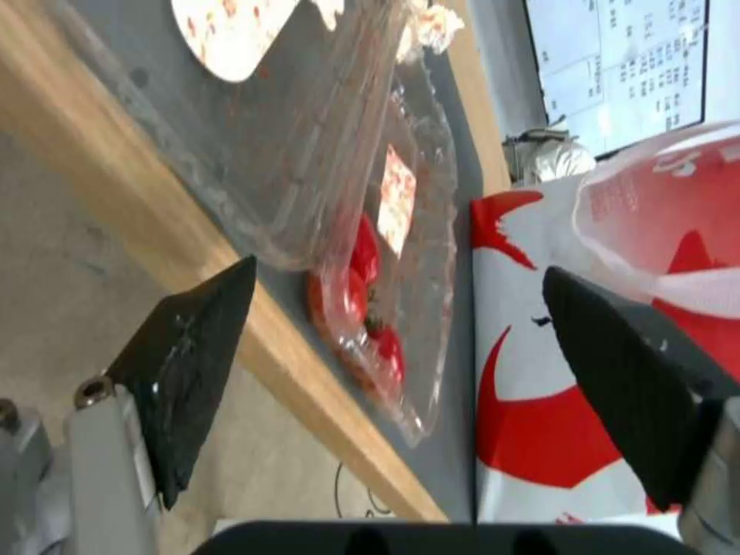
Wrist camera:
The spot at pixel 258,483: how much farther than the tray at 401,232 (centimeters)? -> 75.2
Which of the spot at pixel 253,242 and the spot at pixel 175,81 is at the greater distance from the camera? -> spot at pixel 253,242
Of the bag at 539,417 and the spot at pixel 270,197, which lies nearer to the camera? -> spot at pixel 270,197
